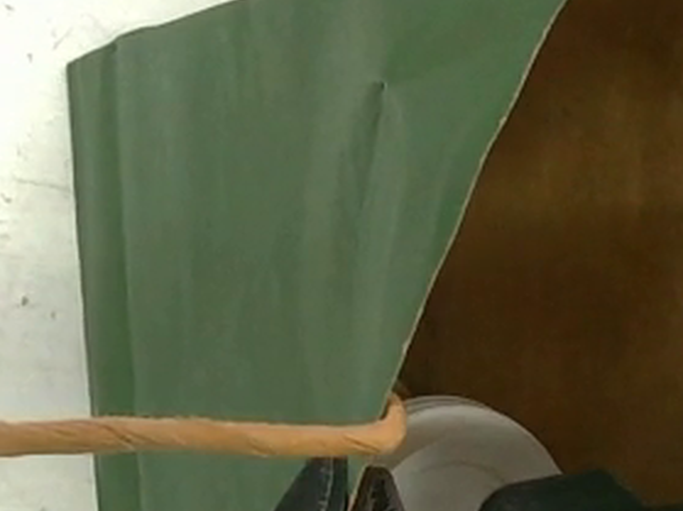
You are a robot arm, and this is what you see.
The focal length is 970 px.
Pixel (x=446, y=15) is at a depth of 154mm.
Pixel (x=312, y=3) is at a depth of 186mm.
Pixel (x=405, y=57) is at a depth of 157mm.
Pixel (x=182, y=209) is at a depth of 239mm.
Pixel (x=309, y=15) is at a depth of 187mm.
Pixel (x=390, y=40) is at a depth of 161mm.
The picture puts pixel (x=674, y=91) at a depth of 234mm.
